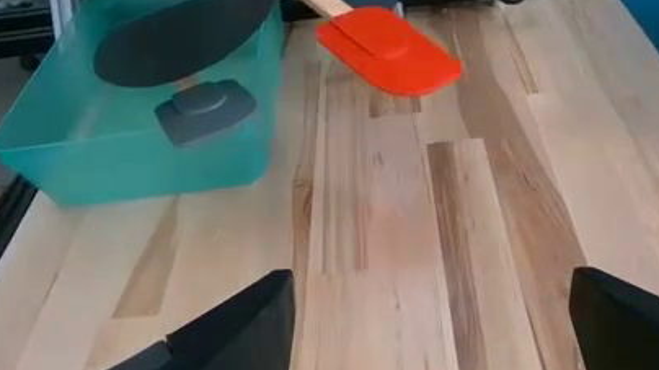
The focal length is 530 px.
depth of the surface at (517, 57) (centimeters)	47
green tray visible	true
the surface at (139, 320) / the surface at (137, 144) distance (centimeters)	12
